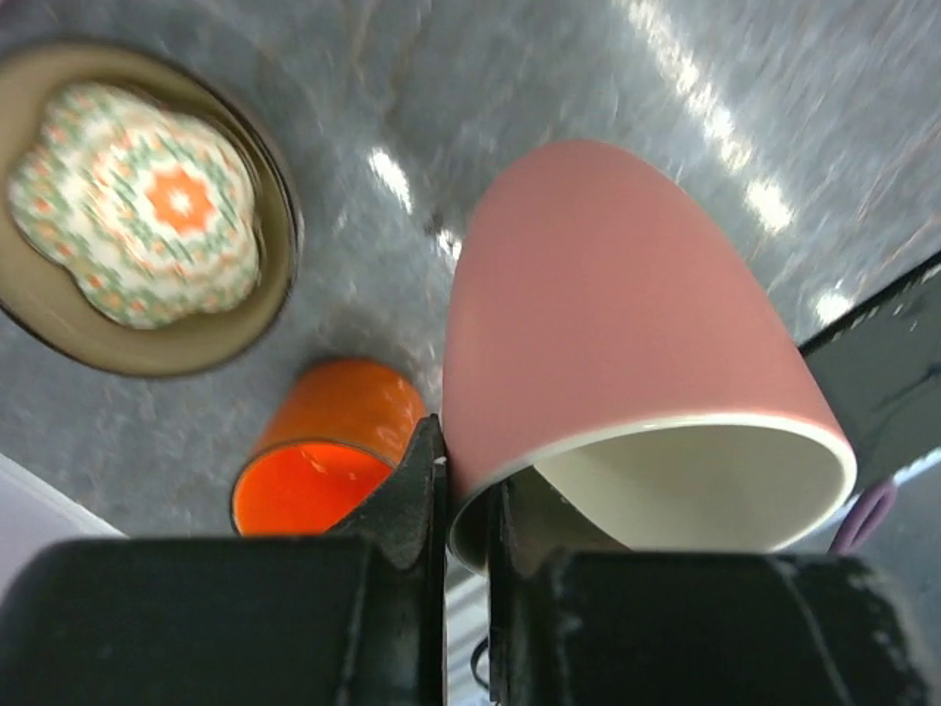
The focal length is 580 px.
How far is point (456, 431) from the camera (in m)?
0.11
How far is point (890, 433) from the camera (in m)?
0.36
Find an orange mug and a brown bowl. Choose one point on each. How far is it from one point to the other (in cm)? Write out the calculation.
Orange mug: at (338, 434), depth ≈ 24.5 cm
Brown bowl: at (40, 294), depth ≈ 23.6 cm
Difference across the image ≈ 13.6 cm
Depth difference = 24.5 - 23.6 = 0.9 cm
Distance = √(difference across the image² + depth difference²) = √(13.6² + 0.9²) = 13.6 cm
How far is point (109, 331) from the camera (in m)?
0.25
